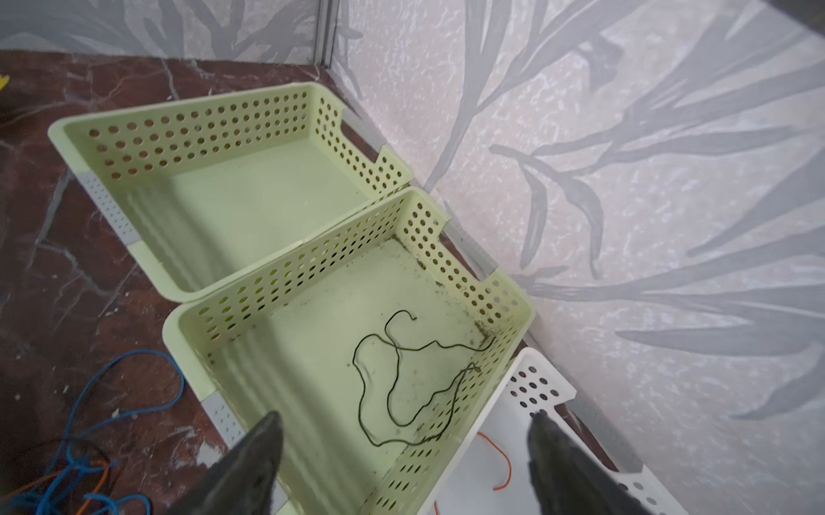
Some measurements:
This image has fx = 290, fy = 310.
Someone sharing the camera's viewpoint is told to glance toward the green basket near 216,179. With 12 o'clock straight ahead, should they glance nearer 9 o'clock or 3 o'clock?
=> 9 o'clock.
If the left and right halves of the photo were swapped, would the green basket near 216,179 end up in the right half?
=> Yes.
